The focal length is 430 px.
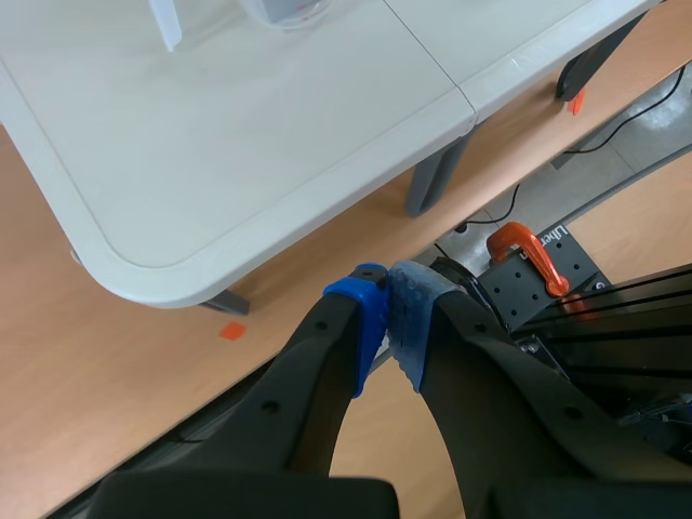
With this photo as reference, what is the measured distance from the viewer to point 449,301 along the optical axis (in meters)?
0.105

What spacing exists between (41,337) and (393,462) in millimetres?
419

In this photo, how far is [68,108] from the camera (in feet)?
0.932

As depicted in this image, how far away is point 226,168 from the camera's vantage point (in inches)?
11.00

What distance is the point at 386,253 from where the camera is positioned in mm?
500

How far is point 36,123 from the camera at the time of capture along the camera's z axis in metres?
0.278

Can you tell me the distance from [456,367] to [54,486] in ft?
1.758

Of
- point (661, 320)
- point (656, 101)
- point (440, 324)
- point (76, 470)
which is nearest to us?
point (440, 324)

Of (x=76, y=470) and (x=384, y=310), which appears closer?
(x=384, y=310)

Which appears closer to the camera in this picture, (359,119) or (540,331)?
(359,119)

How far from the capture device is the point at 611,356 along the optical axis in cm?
31.0

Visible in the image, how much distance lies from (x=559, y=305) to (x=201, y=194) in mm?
354

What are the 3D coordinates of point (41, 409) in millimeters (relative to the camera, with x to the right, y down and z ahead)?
(-342, 157, 466)

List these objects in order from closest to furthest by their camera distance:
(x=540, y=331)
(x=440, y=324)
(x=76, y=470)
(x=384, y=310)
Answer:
1. (x=440, y=324)
2. (x=384, y=310)
3. (x=540, y=331)
4. (x=76, y=470)

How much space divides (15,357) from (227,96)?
1.355 feet

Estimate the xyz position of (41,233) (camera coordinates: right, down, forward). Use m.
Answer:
(-0.373, -0.042, 0.508)

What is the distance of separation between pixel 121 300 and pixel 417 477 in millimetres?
386

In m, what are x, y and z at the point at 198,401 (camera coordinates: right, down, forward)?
(-0.168, 0.149, 0.469)

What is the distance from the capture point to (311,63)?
295mm

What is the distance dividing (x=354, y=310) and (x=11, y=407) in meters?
0.543

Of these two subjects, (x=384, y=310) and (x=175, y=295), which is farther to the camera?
(x=175, y=295)

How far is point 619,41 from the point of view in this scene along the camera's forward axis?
0.417 meters

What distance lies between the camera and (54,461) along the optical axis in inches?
17.93
